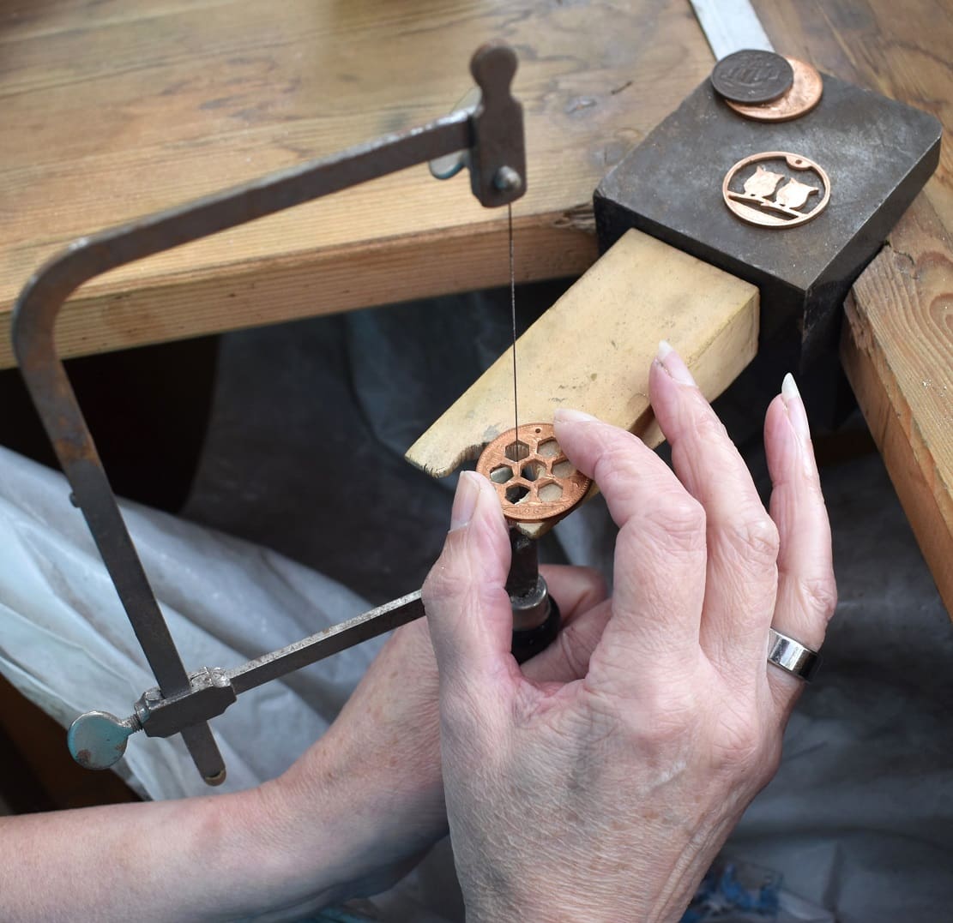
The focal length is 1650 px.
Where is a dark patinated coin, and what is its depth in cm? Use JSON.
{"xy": [752, 76], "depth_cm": 53.4}
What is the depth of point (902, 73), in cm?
56.9
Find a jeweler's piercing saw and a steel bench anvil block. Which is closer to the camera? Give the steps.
Jeweler's piercing saw: pixel (80, 449), depth: about 39.8 cm
Steel bench anvil block: pixel (763, 255), depth: about 49.2 cm
Depths: 39.8 < 49.2
Answer: jeweler's piercing saw
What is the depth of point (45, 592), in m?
0.564
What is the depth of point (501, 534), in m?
0.447
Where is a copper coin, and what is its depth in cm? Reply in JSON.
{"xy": [532, 475], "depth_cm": 46.0}
